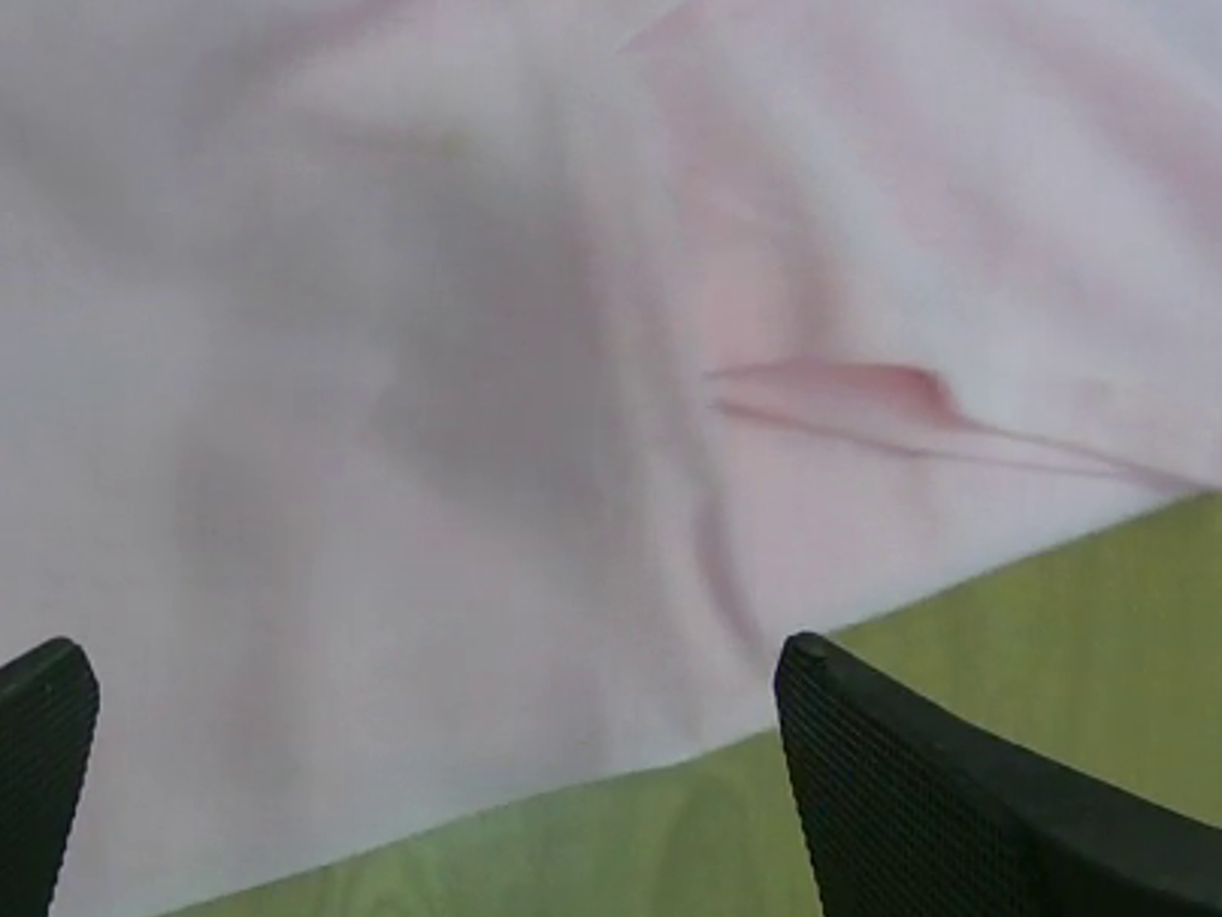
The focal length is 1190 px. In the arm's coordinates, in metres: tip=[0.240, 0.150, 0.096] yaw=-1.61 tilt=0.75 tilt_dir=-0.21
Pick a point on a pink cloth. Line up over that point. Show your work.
Pink cloth: at (421, 261)
Where the gripper would land: (374, 553)
Gap right in the picture ≈ 0.010 m
Gap up in the picture ≈ 0.055 m
Picture right, in the arm's axes = (cos(yaw), sin(yaw)) = (cos(-1.61), sin(-1.61)) = (-0.039, -0.999)
Picture up, in the arm's axes = (-sin(yaw), cos(yaw)) = (0.999, -0.039)
Move = gap right × picture right + gap up × picture up = 0.010 × (-0.039, -0.999) + 0.055 × (0.999, -0.039) = (0.055, -0.012) m
Target = tip + move = (0.240, 0.150) + (0.055, -0.012) = (0.295, 0.138) m
Distance to move = √(0.055² + (-0.012)²) = 0.056 m
Lined up before moving (within 0.02 m)? 0.056 ≥ 0.02, so no
